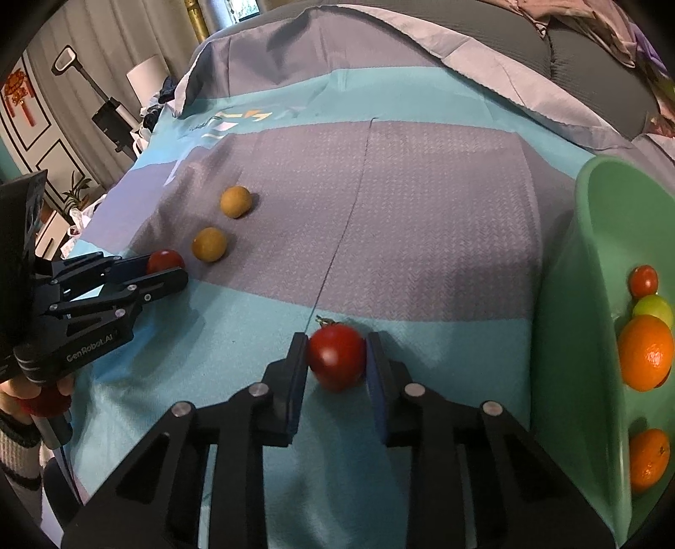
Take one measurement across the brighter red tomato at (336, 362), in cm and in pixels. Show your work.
Actual span ≈ 3.2 cm
Edge pixels: (335, 322), (338, 392)
Span in the image = √((338 - 335)² + (392 - 322)²) = 70 px
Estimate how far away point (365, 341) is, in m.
0.116
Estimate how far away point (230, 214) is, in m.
0.195
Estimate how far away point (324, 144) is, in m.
0.203
